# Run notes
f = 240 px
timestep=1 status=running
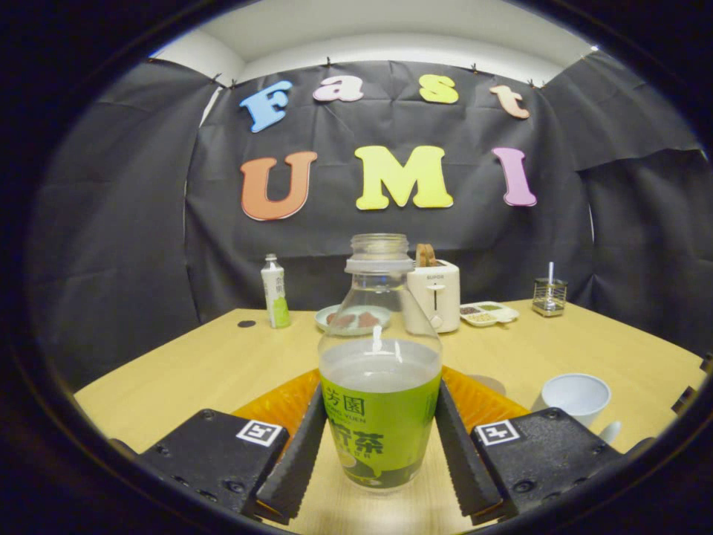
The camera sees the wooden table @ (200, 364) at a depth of 0.35 m.
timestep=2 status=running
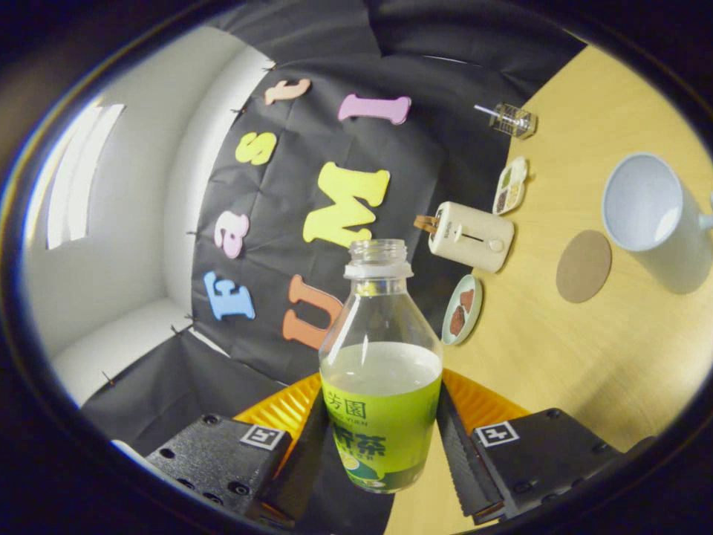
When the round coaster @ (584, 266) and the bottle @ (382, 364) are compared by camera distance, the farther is the round coaster.
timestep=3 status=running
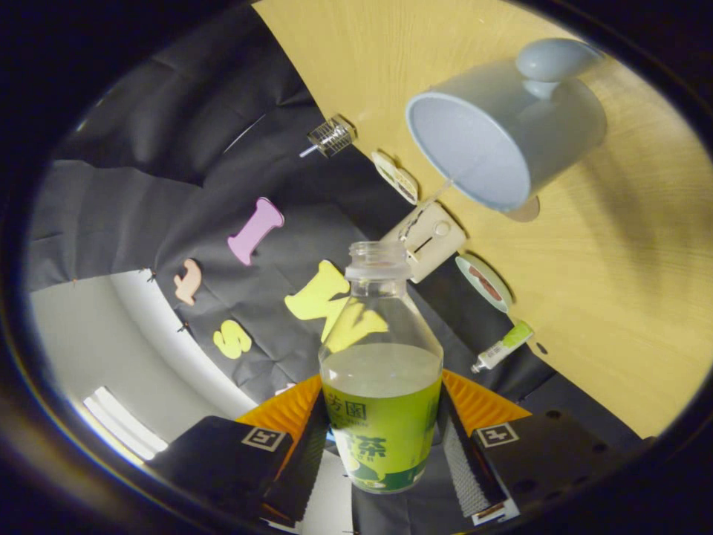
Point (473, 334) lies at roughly 0.75 m from the camera.
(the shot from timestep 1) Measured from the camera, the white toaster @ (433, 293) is 0.48 m away.
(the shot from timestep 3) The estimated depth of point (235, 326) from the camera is 1.02 m.
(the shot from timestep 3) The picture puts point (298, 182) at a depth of 0.82 m.
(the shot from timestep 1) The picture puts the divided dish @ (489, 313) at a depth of 0.54 m.
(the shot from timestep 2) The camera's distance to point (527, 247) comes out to 0.38 m.
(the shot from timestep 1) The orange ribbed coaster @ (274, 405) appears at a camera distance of 0.09 m.
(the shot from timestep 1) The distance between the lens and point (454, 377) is 0.11 m.
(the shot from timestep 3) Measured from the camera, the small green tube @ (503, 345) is 0.51 m away.
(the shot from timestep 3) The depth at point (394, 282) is 0.10 m.
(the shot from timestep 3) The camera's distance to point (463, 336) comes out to 0.76 m.
